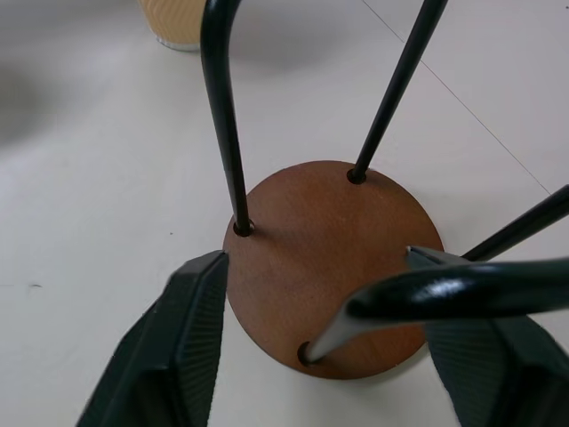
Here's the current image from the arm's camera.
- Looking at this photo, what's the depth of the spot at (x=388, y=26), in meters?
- 0.249 meters.
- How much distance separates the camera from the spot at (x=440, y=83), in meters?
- 0.227 meters.
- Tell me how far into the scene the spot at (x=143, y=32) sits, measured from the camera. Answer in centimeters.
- 23.6 centimeters.
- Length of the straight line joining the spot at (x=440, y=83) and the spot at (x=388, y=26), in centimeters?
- 6.0 centimeters.
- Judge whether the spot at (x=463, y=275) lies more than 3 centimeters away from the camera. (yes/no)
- Yes.
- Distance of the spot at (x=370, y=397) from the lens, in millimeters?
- 149 millimeters.
